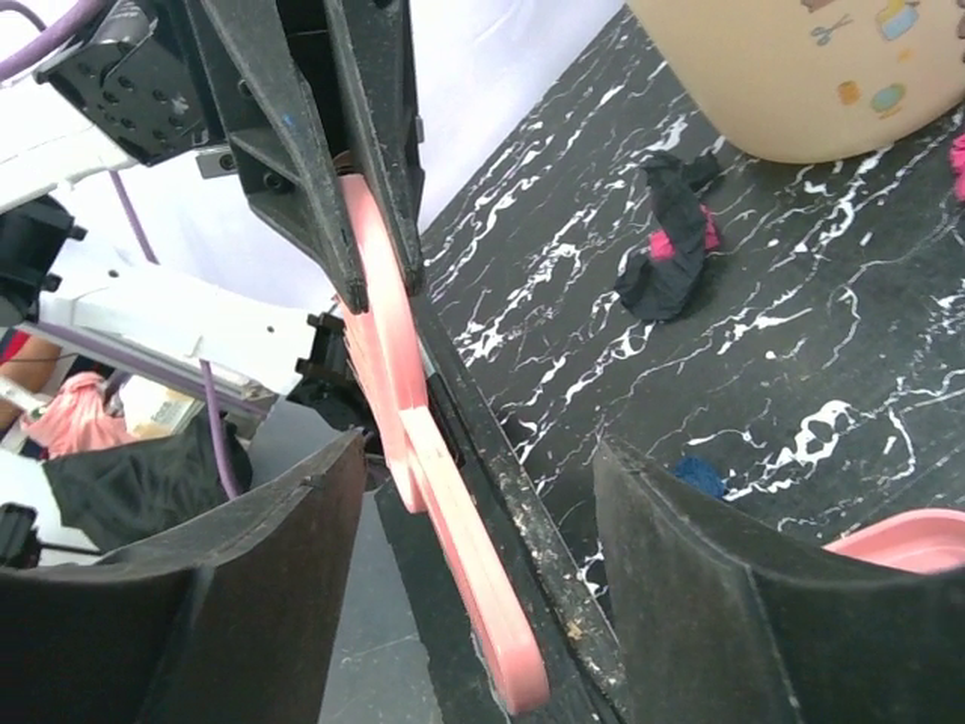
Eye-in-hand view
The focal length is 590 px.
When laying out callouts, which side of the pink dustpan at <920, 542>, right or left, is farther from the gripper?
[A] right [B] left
[A]
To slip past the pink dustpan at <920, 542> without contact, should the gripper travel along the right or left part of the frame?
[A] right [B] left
[B]
